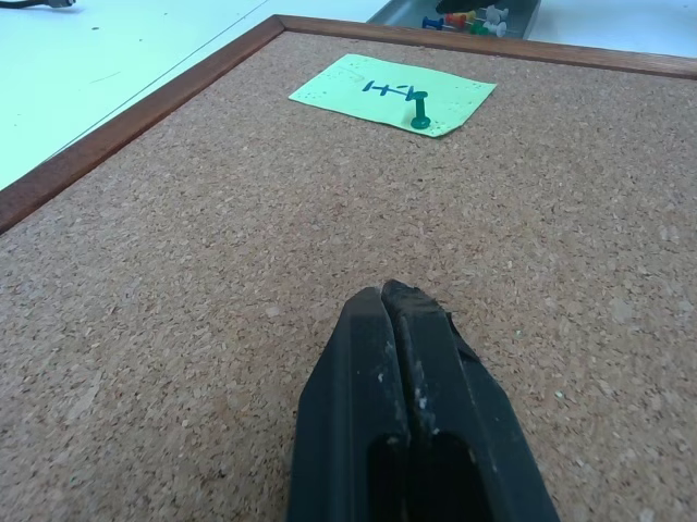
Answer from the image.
Is distance camera to the point at <657, 277> smaller than 10 in?
yes
How far back from the lens is the point at <17, 227> (inches)? A rough figure will do.
roughly 5 in
Give the depth of the point at <57, 289> relative to the camera. Use inches. A rough figure will do.
roughly 5 in
